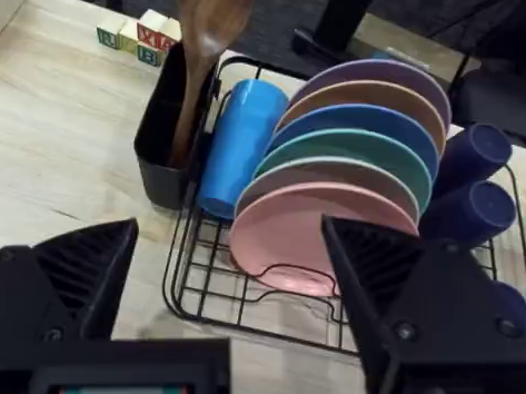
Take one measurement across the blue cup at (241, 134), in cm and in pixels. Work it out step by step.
Real span ≈ 16.2 cm
Opposite edges: (205, 211), (267, 82)
Span in pixels = √((267 − 205)² + (211 − 82)²) = 143 px
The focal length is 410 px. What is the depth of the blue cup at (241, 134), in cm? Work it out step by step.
Distance = focal length × real span / span in pixels = 410 × 16.2 / 143 = 46.4 cm
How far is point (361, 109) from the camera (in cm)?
36.1
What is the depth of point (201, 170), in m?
0.462
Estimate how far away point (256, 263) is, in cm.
43.0
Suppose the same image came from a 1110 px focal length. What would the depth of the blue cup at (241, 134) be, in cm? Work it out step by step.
Distance = focal length × real span / span in pixels = 1110 × 16.2 / 143 = 125.7 cm
